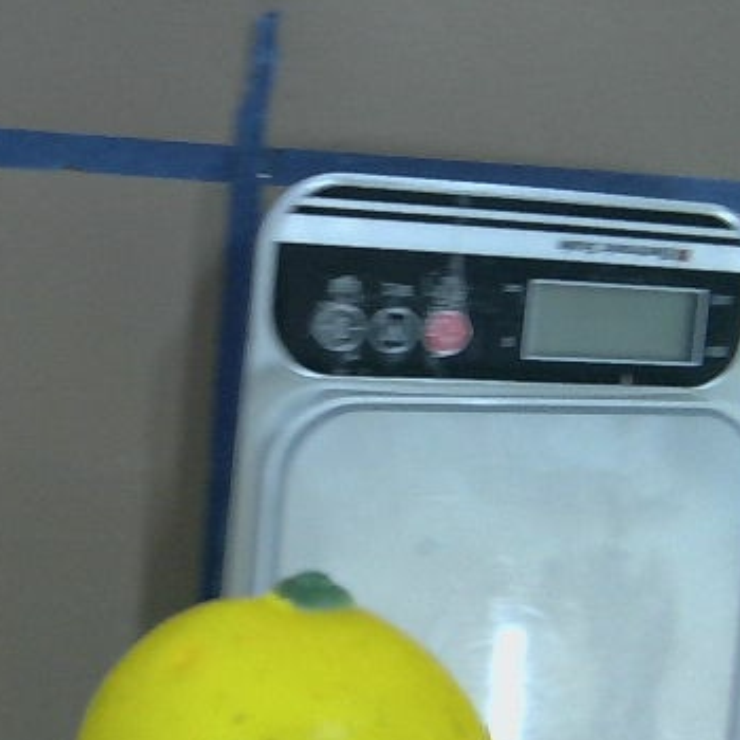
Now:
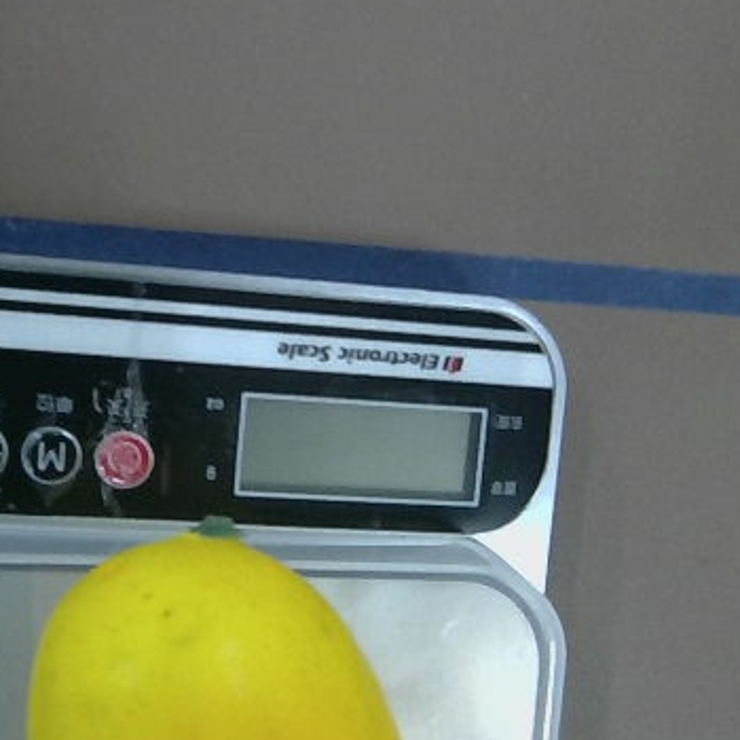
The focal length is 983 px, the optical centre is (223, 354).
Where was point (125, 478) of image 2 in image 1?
[447, 348]
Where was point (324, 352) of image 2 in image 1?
[592, 246]
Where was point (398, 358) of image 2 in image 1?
[644, 251]
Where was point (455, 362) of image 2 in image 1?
[684, 254]
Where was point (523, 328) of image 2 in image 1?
[731, 228]
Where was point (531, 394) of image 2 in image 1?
[736, 278]
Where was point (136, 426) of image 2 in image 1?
[456, 306]
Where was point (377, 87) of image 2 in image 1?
[606, 47]
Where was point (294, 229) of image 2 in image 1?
[547, 158]
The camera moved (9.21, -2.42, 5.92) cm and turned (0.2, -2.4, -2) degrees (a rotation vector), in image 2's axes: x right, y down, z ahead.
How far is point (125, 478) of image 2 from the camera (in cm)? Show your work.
Same point in image 1: (447, 348)
Lens distortion: small
Corrected for the turn = (447, 348) rotated by (-0.2, 2.4, 2) degrees = (491, 360)
Parallax in x = 491 - 125 = 366 px
Pixels from centre = 491 - 223 = 268 px
Depth = (focal length × move right - pixels from centre × move ahead) / parallax = (983 × 9.21 - 268 × 5.92) / 366 = (9053.43 - 1586.56) / 366 = 7466.87 / 366 = 20.4 cm
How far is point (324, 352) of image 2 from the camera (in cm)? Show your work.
Same point in image 1: (592, 246)
Lens distortion: small
Corrected for the turn = (592, 246) rotated by (-0.2, 2.4, 2) degrees = (643, 262)
Parallax in x = 643 - 324 = 319 px
Pixels from centre = 643 - 223 = 420 px
Depth = (focal length × move right - pixels from centre × move ahead) / parallax = (983 × 9.21 - 420 × 5.92) / 319 = (9053.43 - 2486.4) / 319 = 6567.03 / 319 = 20.6 cm
